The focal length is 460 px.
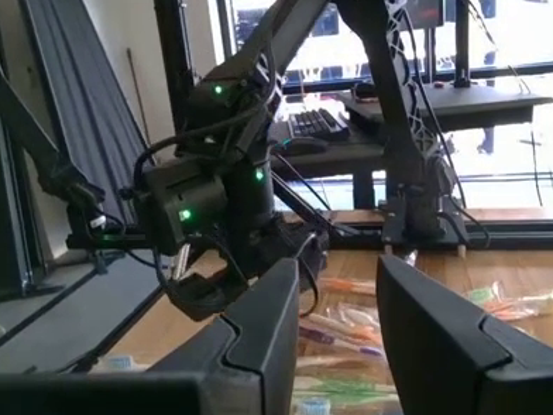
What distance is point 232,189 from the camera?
1.406 feet

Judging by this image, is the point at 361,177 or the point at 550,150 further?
the point at 550,150

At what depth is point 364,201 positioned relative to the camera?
3.912 ft

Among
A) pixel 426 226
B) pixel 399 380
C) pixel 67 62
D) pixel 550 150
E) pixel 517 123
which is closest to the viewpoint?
pixel 399 380

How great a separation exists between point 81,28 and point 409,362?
357.8cm

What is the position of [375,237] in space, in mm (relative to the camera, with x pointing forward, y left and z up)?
(713, -157, -47)

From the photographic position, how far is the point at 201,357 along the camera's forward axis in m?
0.062

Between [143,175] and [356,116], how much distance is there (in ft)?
3.369

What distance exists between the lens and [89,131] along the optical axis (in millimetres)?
2999

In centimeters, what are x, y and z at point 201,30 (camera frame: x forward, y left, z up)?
(357.0, 58.5, 138.7)

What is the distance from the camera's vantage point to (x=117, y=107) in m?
3.446

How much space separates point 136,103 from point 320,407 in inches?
141.68

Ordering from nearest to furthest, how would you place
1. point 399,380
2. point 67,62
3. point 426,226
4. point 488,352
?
point 488,352 → point 399,380 → point 426,226 → point 67,62

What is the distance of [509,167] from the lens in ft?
11.240

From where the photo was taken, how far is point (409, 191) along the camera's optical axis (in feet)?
2.274

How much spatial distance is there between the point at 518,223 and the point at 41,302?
2.693 m

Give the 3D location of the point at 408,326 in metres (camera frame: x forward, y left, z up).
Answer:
(0.083, -0.024, -0.022)

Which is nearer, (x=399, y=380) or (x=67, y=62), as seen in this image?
(x=399, y=380)

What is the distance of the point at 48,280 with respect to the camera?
9.873 ft

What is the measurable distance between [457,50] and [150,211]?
1367 millimetres

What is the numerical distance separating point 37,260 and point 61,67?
1228 millimetres

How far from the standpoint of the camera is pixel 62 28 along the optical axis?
2.927 metres

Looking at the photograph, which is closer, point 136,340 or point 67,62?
point 136,340
